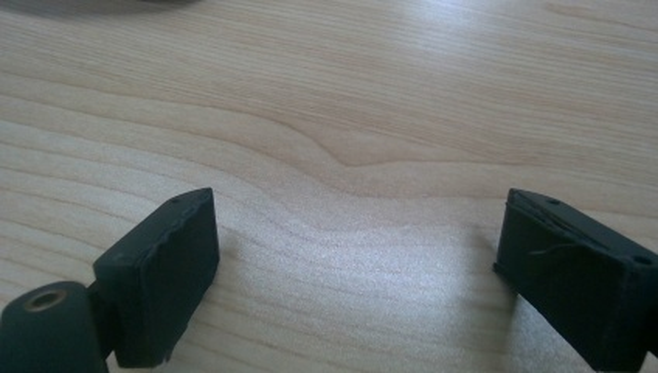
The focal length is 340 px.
Along the camera's viewing axis, point column 253, row 219 is 4.2 inches out.
Of point column 160, row 348 and point column 394, row 240, the one farther from the camera is point column 394, row 240.
Relative to the camera, point column 100, row 330 sits at a depth of 2.2 inches.
Of point column 612, row 263 and point column 458, row 80, the one sitting further away is point column 458, row 80.
The distance from the camera to point column 236, row 163 is 4.6 inches.
